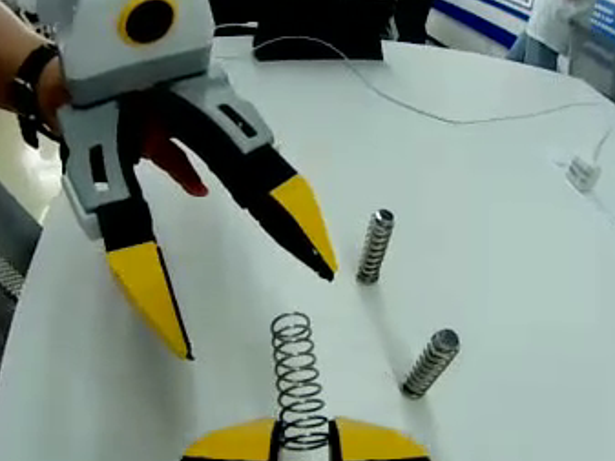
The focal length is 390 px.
Of the surface at (6, 166) and the surface at (515, 226), which is a longer way from the camera?
the surface at (6, 166)
Which is further off, the surface at (411, 121) or the surface at (444, 288)?
the surface at (411, 121)
Please estimate how far the surface at (444, 288) lies from the surface at (6, 166).
about 231.0 centimetres
From this vantage point, how far off is the surface at (48, 228)?
about 27.7 centimetres
